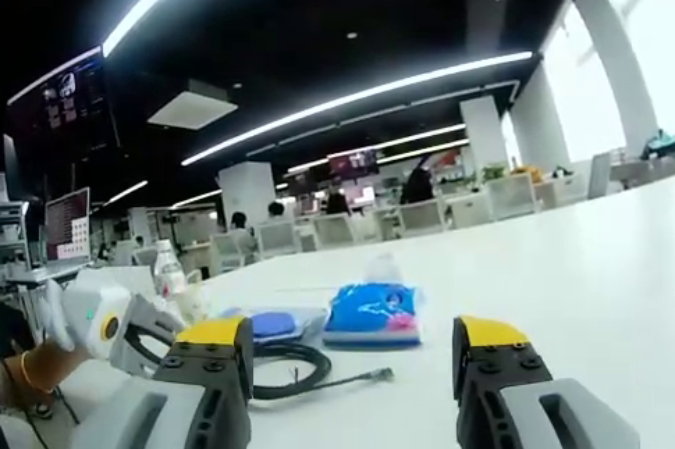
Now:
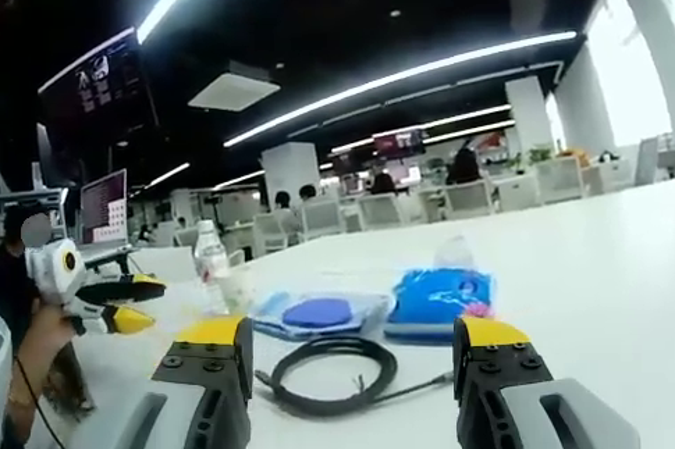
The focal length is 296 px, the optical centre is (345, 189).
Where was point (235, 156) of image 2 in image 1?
[192, 175]
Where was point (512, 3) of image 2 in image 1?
[469, 25]
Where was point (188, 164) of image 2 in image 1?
[146, 182]
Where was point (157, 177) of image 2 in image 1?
[116, 194]
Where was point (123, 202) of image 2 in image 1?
[86, 219]
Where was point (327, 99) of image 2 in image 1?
[284, 119]
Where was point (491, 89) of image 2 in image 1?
[446, 109]
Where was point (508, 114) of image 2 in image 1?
[463, 133]
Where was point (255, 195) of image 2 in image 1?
[212, 215]
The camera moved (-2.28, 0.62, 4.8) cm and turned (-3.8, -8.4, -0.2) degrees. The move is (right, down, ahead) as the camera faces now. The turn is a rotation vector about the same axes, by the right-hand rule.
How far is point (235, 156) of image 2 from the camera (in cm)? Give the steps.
Match in image 1: (192, 175)
Lens distortion: too large to triangulate
Estimated depth ≈ 514.2 cm
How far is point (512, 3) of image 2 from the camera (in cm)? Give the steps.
Match in image 1: (469, 25)
Lens distortion: too large to triangulate
Estimated depth ≈ 260.9 cm
